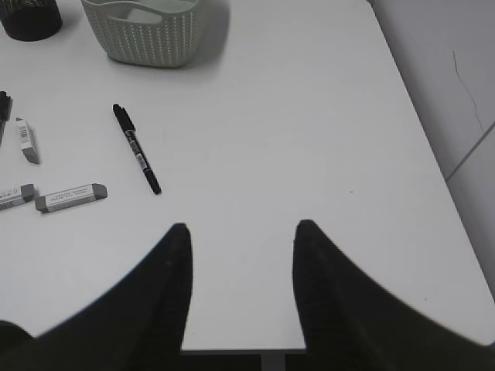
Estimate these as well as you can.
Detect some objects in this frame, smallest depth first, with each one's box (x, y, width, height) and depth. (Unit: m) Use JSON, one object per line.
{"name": "black marker pen", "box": [113, 104, 49, 91], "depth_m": 0.442}
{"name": "gray plastic basket", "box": [81, 0, 125, 67], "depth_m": 0.463}
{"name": "black mesh cup", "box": [0, 0, 62, 41], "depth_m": 0.515}

